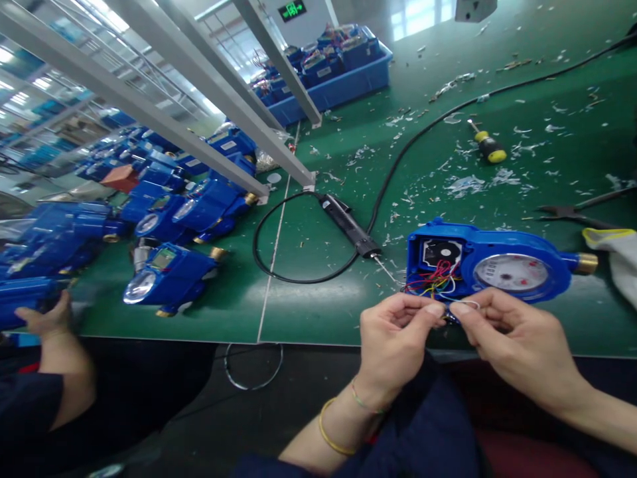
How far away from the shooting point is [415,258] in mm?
239

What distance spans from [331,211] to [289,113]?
1.731ft

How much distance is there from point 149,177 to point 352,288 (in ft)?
2.38

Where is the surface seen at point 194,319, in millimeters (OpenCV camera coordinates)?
(-240, 213, 456)

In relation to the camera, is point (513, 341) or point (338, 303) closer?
point (513, 341)

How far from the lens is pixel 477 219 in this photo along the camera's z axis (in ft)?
0.95

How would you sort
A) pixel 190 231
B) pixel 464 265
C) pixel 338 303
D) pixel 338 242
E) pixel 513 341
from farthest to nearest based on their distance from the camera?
pixel 190 231 > pixel 338 242 > pixel 338 303 > pixel 464 265 > pixel 513 341

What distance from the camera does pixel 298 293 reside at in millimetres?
373

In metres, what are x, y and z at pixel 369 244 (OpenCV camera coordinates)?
(0.080, 0.012, 0.319)

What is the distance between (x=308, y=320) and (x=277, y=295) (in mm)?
87

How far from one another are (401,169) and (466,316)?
0.37 metres

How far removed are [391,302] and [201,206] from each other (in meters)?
0.45

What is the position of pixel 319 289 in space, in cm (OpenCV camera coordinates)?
(0.3, 11.4, 36.0)

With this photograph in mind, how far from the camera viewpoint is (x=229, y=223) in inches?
20.21

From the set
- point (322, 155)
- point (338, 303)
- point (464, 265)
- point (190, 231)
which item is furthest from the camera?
point (190, 231)

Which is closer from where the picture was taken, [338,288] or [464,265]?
[464,265]

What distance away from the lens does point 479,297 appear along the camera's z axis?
0.17 meters

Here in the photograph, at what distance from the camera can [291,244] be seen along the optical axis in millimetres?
438

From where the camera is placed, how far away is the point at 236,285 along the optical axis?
453 millimetres

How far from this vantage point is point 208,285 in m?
0.49

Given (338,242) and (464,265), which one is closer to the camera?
(464,265)

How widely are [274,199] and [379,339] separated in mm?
460

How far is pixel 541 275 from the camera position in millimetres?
162
